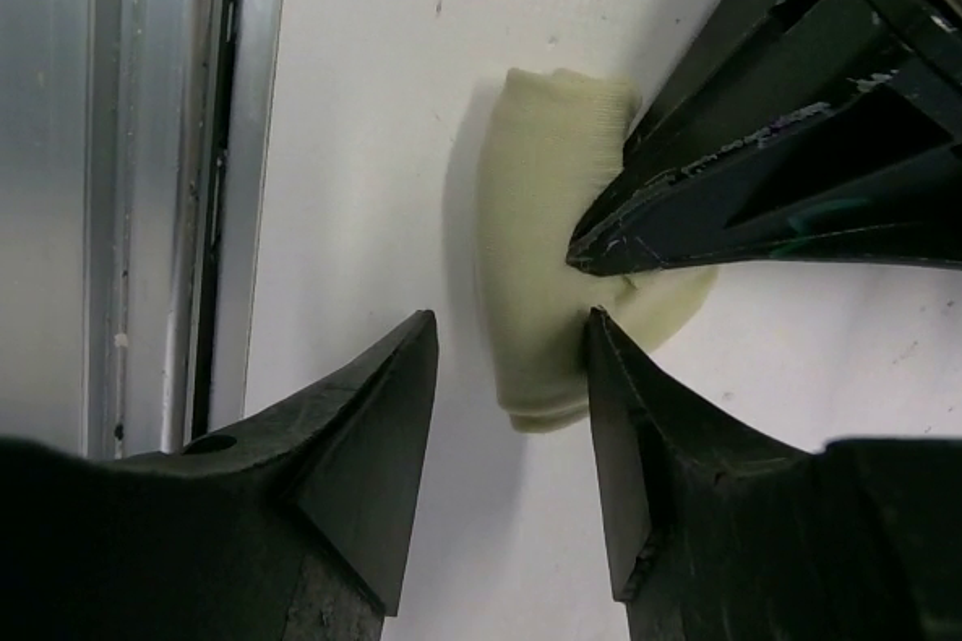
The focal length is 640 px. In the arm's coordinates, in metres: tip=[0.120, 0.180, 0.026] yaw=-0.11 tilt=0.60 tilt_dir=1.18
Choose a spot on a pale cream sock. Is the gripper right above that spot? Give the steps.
Pale cream sock: pixel (554, 150)
Spot straight below the gripper: (509, 327)
Gap right in the image ≈ 0.011 m
Gap up in the image ≈ 0.041 m
Image right, in the arm's axes = (cos(yaw), sin(yaw)) = (cos(-0.11), sin(-0.11)) = (0.994, -0.110)
Image up, in the arm's axes = (-sin(yaw), cos(yaw)) = (0.110, 0.994)
Move = gap right * image right + gap up * image up = 0.011 * (0.994, -0.110) + 0.041 * (0.110, 0.994) = (0.015, 0.040) m
Goal = tip + move = (0.120, 0.180) + (0.015, 0.040) = (0.135, 0.220) m
Length of the move = sqrt(0.015^2 + 0.040^2) = 0.043 m
Lined up (within 0.02 m)? 0.043 >= 0.02, so no
